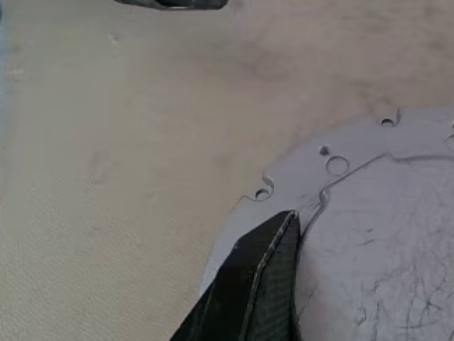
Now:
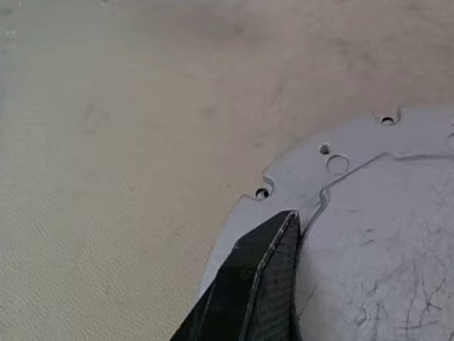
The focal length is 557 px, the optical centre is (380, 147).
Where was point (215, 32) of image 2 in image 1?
[229, 72]
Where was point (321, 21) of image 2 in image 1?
[340, 60]
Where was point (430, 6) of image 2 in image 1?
out of view
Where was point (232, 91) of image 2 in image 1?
[245, 137]
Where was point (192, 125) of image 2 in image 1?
[202, 174]
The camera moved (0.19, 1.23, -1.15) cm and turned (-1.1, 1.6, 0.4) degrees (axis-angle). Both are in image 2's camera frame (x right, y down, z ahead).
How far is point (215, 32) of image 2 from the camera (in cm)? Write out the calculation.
In image 1: (229, 72)
Lens distortion: small
Without the rotation = (229, 72) rotated by (1.1, -1.6, -0.4) degrees = (211, 62)
Parallax in y = 62 − 32 = 30 px
Pixels from centre = 62 − 147 = -85 px
Depth = (focal length × move down − pixels from centre × move ahead) ÷ parallax = (557 × 1.23 − (-85) × (-1.15)) ÷ 30 = (685.11 − 97.75) ÷ 30 = 587.36 ÷ 30 = 19.6 cm
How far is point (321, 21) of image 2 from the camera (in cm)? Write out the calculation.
In image 1: (340, 60)
Lens distortion: small
Without the rotation = (340, 60) rotated by (1.1, -1.6, -0.4) degrees = (324, 49)
Parallax in y = 49 − 21 = 28 px
Pixels from centre = 49 − 147 = -98 px
Depth = (focal length × move down − pixels from centre × move ahead) ÷ parallax = (557 × 1.23 − (-98) × (-1.15)) ÷ 28 = (685.11 − 112.7) ÷ 28 = 572.41 ÷ 28 = 20.4 cm
